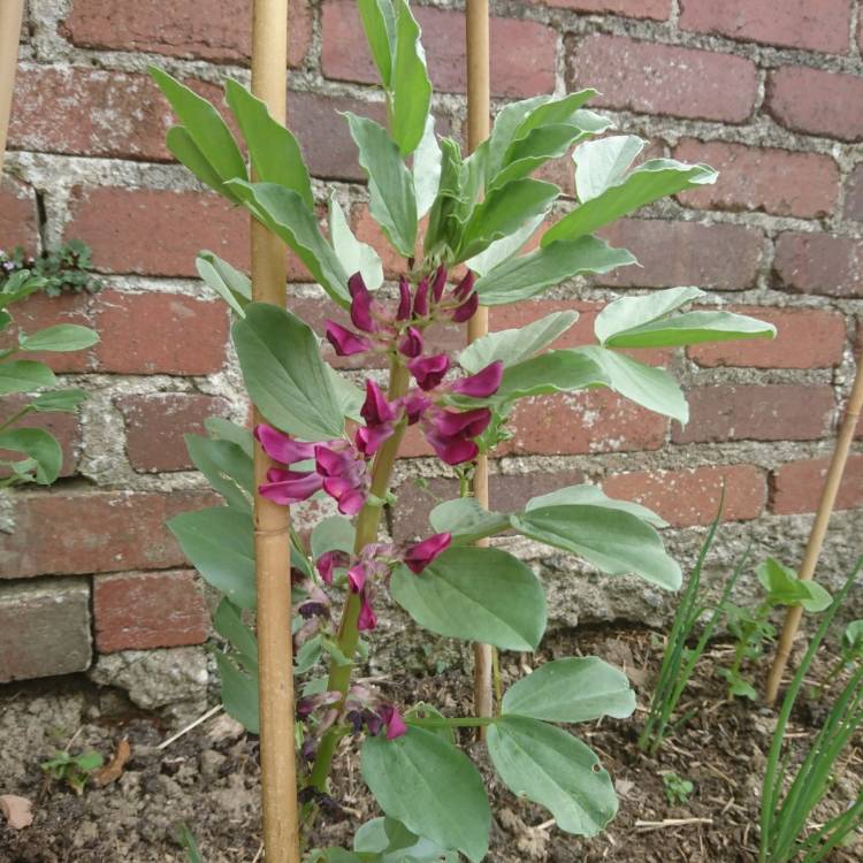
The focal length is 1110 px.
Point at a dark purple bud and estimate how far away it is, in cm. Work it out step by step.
Pixel: (480, 382)
Edges: (451, 391), (502, 372)
Size in the image = sqrt((502 - 451)^2 + (391 - 372)^2) = 54 px
True size: about 3.3 cm
Distance from the camera = focal length * true size / size in the image = 1110 * 3.3 / 54 = 67.8 cm
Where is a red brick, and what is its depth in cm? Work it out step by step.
Pixel: (158, 230)
Edges: (70, 221), (247, 237)
Size in the image = sqrt((247 - 70)^2 + (237 - 221)^2) = 178 px
True size: about 20.4 cm
Distance from the camera = focal length * true size / size in the image = 1110 * 20.4 / 178 = 127.2 cm
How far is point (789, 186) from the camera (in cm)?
154.1
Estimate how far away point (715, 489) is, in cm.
160.8
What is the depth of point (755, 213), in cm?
153.5
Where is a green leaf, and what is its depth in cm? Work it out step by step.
Pixel: (629, 197)
Edges: (542, 238), (705, 165)
Size in the image = sqrt((705 - 542)^2 + (238 - 165)^2) = 179 px
True size: about 10.9 cm
Distance from the camera = focal length * true size / size in the image = 1110 * 10.9 / 179 = 67.6 cm
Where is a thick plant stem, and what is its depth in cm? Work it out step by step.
Pixel: (351, 601)
Edges: (317, 787), (403, 366)
Size in the image = sqrt((403 - 317)^2 + (787 - 366)^2) = 430 px
True size: about 29.1 cm
Distance from the camera = focal length * true size / size in the image = 1110 * 29.1 / 430 = 75.1 cm
